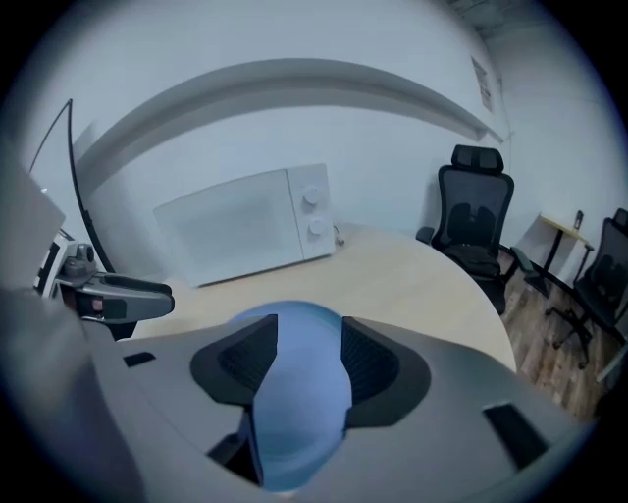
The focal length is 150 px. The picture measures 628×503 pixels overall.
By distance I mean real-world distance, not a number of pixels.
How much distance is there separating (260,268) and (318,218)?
0.674ft

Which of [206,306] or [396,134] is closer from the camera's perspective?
[206,306]

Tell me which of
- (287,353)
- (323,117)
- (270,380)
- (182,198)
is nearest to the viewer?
(270,380)

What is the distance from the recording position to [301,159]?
2.170 feet

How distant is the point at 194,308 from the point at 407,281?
0.524 meters

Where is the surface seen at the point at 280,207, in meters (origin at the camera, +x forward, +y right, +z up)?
(0.336, -0.077, 0.091)

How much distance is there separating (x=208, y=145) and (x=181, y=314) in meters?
0.702

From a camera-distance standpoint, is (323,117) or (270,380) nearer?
(270,380)

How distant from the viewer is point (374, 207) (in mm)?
859

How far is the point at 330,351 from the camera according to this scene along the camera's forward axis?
0.619 feet

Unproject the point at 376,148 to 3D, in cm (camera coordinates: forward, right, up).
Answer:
(71.7, 35.9, 55.7)

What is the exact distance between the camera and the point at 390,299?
26.5cm

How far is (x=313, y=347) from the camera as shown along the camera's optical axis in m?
0.199

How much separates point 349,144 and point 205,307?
35.81 inches

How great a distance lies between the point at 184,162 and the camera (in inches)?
20.44

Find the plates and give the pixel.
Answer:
(295, 404)

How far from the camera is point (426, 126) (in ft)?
2.331

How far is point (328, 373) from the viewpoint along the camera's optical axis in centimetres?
16.1
